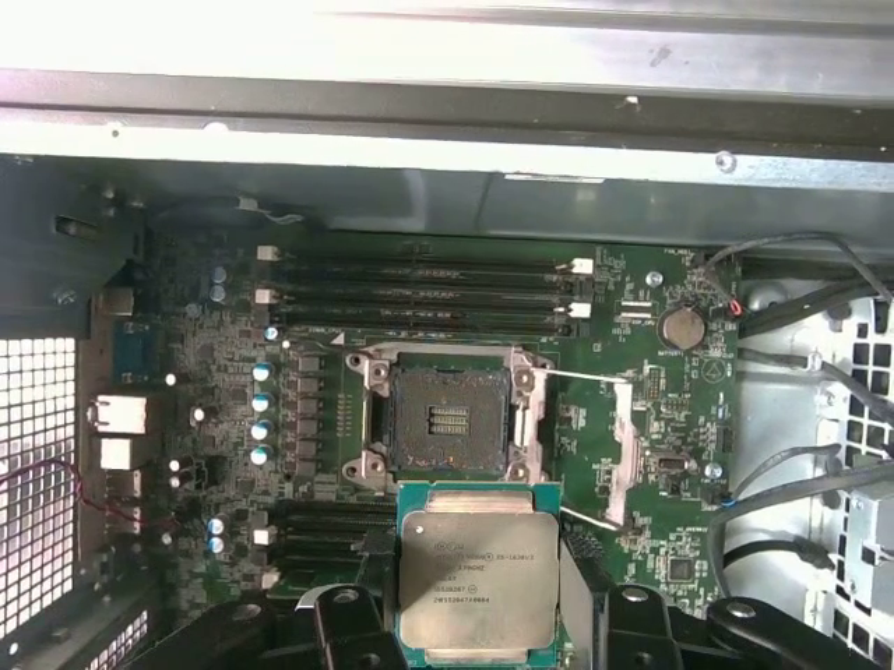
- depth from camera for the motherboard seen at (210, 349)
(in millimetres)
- 277 mm.
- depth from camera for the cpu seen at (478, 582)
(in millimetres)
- 145 mm.
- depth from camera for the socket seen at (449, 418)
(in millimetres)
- 275 mm.
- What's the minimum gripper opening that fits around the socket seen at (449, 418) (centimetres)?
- 5.8 cm.
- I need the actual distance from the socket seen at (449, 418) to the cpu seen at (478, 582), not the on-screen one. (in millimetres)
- 133 mm.
